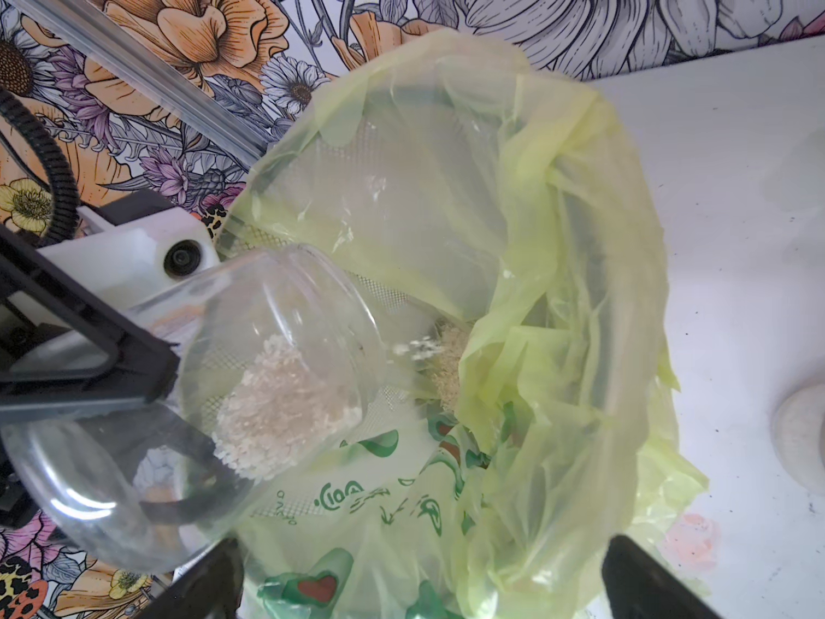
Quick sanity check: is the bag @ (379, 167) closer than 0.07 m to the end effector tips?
no
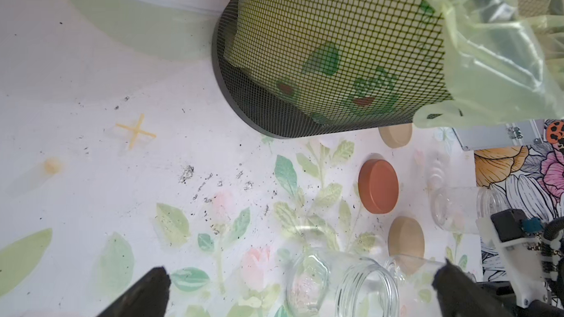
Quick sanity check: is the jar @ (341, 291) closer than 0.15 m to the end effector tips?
no
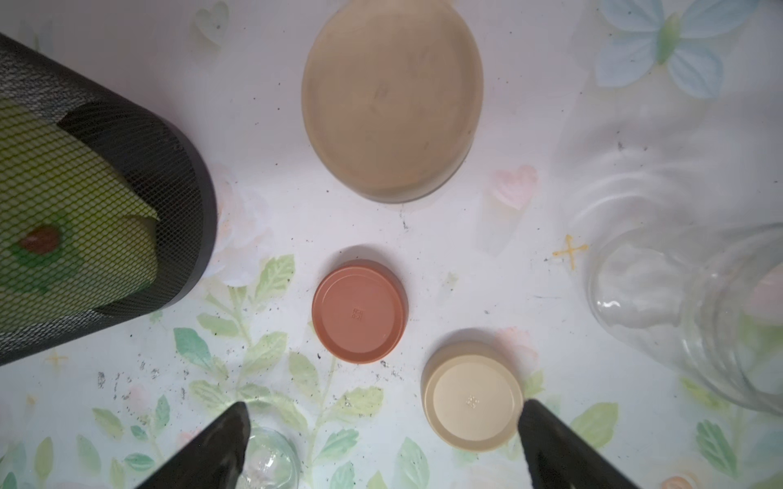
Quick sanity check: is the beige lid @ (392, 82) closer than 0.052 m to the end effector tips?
no
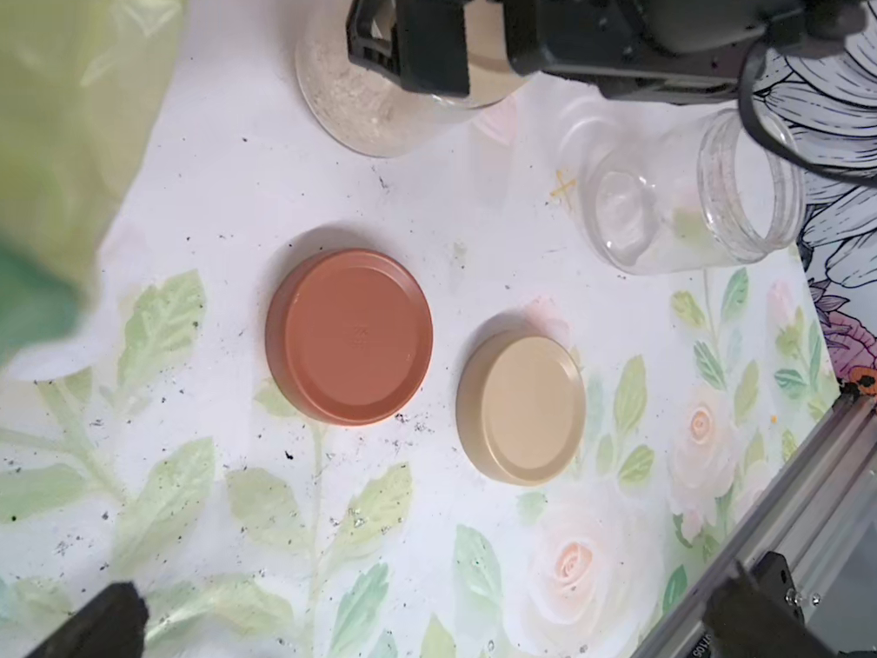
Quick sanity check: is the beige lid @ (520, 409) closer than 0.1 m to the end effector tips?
no
